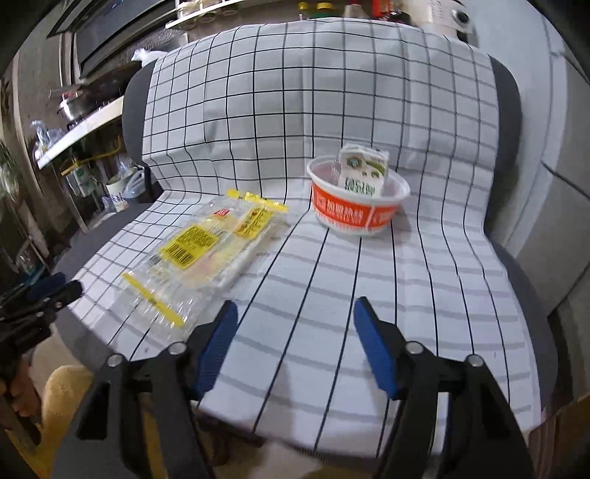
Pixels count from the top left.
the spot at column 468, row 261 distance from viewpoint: 252 mm
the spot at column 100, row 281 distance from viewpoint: 239 mm
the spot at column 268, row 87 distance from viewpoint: 280 mm
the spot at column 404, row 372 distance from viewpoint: 64 mm
